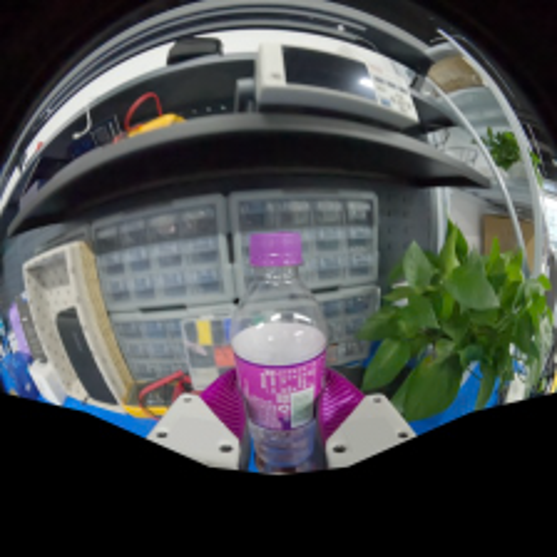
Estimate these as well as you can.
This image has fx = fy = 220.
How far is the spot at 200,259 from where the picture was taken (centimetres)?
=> 34.7 cm
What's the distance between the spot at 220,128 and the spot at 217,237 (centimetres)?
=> 18.9 cm
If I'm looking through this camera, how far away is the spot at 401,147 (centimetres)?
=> 22.4 cm
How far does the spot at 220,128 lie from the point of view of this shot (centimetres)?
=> 18.1 cm
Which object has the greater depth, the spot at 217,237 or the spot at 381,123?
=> the spot at 217,237
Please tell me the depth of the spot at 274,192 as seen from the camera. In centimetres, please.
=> 34.4 cm
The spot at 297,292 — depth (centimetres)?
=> 10.8 cm
